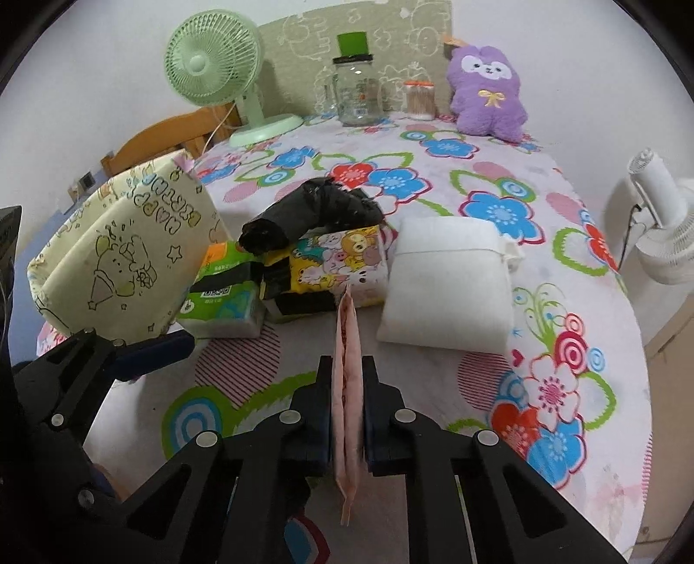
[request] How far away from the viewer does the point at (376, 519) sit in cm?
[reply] approx. 8.7 centimetres
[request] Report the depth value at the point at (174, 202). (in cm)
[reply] approx. 15.5 centimetres
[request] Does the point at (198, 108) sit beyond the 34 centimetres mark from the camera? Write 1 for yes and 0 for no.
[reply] 1
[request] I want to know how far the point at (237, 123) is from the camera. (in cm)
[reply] approx. 59.4 centimetres
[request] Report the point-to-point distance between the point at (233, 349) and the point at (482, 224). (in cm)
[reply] approx. 17.8 centimetres
